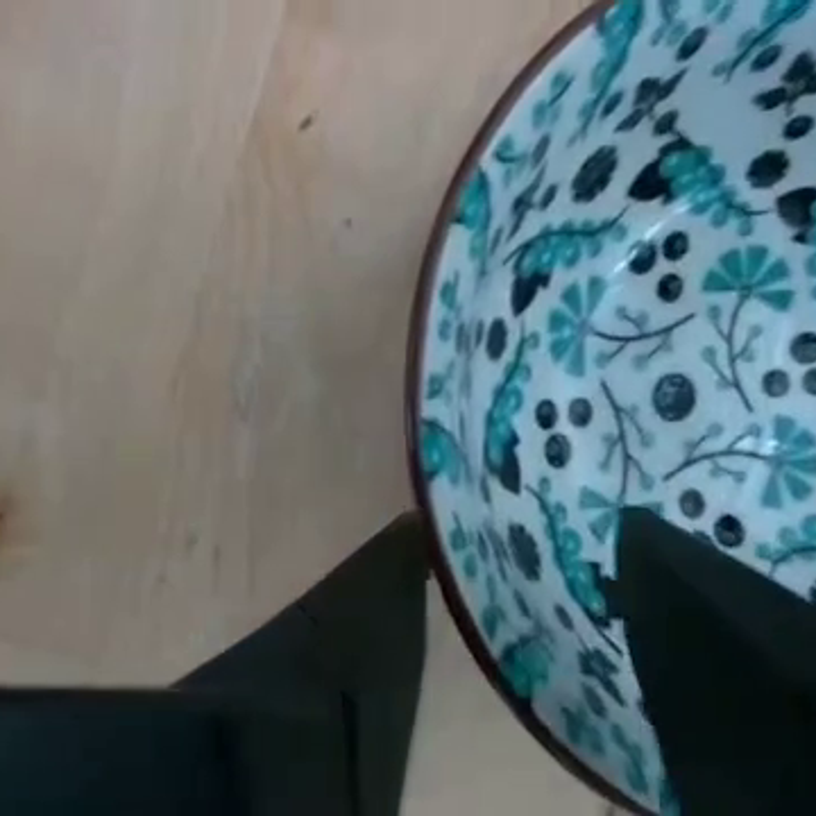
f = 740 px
1. Project the fingertip-to-speckled bowl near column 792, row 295 vector onto the approach axis: how long is it?
A) 0.129 m
B) 0.062 m
C) 0.267 m
D) 0.030 m
D
2. Gripper needs to go left or right to reach the speckled bowl?
A) left
B) right
B
3. Work out whether, in its camera frame, the gripper shifts up or down to point straight at the speckled bowl.
A) down
B) up
B
